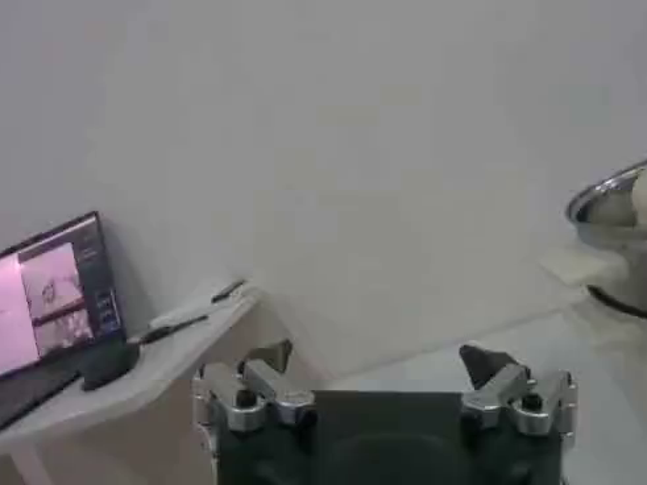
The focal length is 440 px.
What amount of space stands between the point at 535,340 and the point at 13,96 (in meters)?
1.026

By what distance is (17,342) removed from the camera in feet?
2.915

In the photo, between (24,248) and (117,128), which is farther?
(24,248)

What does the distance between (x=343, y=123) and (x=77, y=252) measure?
56.2 centimetres

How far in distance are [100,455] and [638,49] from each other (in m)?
1.255

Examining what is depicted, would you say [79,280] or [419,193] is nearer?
[419,193]

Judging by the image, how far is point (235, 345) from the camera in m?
0.843

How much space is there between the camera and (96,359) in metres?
0.608

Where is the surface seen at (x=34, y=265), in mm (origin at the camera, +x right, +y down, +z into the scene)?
(-561, 45, 889)

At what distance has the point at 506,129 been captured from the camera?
0.641 metres

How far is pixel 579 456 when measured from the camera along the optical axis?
1.316 ft

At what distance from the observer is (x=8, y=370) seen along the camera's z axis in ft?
2.917

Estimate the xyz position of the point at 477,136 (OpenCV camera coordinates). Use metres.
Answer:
(0.239, -0.164, 0.654)

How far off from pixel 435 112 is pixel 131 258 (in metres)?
0.629

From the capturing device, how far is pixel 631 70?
22.61 inches

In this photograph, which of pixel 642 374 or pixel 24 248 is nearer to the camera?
pixel 642 374

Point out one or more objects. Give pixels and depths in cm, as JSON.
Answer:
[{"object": "lit laptop", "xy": [37, 297], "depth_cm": 88.1}]

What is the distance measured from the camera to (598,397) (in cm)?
46.0
